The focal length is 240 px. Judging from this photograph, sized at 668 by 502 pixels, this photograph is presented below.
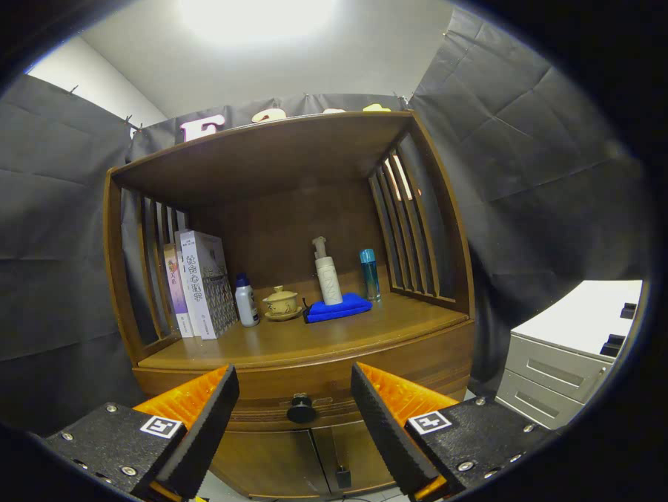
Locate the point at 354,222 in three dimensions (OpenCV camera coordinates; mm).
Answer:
(57, -90, 668)

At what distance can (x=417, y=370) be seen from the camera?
0.977 feet

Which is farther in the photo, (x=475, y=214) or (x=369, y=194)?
(x=475, y=214)

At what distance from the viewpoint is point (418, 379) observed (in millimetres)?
297

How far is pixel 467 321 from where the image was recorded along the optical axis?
0.325 metres

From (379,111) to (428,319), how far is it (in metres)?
0.398

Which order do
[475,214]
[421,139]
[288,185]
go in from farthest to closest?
[475,214] > [288,185] > [421,139]

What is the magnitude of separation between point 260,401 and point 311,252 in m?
0.447

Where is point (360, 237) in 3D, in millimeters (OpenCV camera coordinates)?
(74, -43, 666)

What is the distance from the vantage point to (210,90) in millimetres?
1543

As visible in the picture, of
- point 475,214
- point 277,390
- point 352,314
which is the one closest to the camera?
point 277,390

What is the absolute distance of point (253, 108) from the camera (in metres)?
1.280

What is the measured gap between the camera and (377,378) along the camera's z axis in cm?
12.3

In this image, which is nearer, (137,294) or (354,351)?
(354,351)

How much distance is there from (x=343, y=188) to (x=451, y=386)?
23.86 inches

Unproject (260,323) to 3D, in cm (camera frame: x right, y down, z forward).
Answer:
(-15.9, 18.4, 49.9)

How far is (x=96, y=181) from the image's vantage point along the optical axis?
0.653 m

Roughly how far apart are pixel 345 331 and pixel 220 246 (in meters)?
0.386

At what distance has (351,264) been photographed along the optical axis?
655 millimetres

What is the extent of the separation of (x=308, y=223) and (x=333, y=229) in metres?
0.069

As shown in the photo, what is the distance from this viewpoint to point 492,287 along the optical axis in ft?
3.238

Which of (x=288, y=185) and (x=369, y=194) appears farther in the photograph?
(x=369, y=194)

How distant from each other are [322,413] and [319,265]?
1.213 ft
